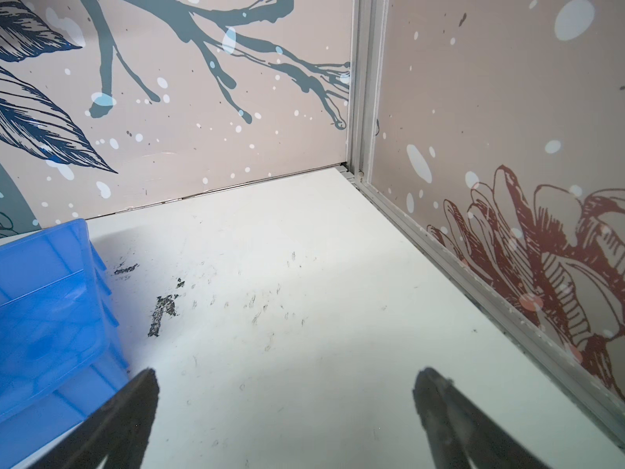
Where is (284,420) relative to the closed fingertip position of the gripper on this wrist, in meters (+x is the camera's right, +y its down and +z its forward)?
(-0.010, 0.072, 0.090)

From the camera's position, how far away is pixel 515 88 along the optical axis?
253 mm

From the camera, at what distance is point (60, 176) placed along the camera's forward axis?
378mm

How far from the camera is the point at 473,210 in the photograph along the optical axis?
330mm

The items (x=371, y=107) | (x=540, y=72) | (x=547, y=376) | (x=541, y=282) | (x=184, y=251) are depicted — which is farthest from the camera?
(x=371, y=107)

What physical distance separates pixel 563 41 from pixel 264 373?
32.8cm

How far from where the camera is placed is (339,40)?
0.421m

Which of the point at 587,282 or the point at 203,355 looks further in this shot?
the point at 587,282

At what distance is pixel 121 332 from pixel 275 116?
37.2cm

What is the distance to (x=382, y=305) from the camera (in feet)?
0.846

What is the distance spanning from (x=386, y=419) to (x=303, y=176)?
0.357 m

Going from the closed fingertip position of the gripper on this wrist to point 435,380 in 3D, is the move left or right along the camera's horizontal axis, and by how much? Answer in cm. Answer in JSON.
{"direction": "right", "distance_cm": 4.9}

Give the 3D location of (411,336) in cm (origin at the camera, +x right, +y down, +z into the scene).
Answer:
(8.2, 8.1, 23.4)

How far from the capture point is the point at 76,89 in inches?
13.29

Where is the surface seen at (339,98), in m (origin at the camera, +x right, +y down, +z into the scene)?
(0.045, -0.226, 0.470)

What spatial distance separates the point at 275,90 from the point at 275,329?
361 millimetres

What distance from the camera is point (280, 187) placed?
439 mm

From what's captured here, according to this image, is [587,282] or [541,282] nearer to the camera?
[587,282]

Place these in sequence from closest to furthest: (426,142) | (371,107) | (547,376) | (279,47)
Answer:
1. (547,376)
2. (426,142)
3. (279,47)
4. (371,107)

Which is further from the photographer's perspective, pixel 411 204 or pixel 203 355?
pixel 411 204

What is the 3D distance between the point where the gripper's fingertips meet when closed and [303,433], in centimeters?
11.4

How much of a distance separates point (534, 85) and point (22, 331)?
1.665 feet

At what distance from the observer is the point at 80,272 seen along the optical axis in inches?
11.17

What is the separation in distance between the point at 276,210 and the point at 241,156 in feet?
0.487

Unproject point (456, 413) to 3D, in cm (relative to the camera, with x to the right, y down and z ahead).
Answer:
(3.9, 4.6, 7.8)

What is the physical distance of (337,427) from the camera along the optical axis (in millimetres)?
182

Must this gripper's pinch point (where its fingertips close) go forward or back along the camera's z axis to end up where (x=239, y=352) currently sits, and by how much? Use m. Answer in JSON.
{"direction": "forward", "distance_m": 0.126}
